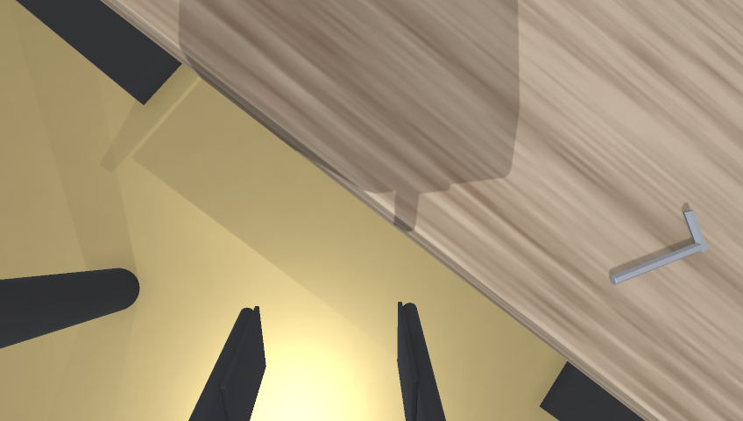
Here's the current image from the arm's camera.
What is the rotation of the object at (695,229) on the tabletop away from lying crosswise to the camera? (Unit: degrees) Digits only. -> 19
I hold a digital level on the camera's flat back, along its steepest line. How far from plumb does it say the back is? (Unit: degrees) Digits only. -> 81
